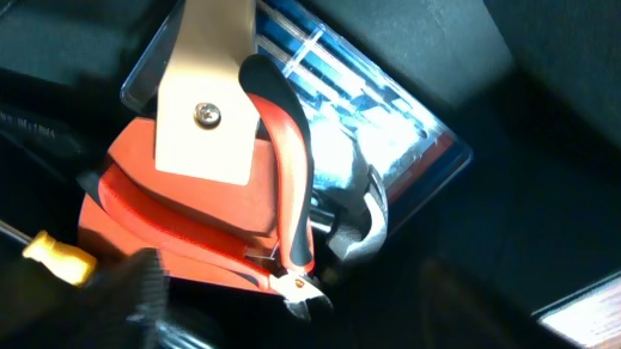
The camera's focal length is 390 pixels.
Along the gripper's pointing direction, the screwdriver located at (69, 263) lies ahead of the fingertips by 38 mm.
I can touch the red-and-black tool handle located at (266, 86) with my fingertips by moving 8 mm to the left, 34 mm up and 38 mm forward.
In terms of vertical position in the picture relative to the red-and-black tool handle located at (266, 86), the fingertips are further down.
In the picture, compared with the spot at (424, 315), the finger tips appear higher.
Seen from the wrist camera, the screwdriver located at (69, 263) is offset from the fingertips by 84 mm to the left.
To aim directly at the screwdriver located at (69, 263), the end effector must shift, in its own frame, down.
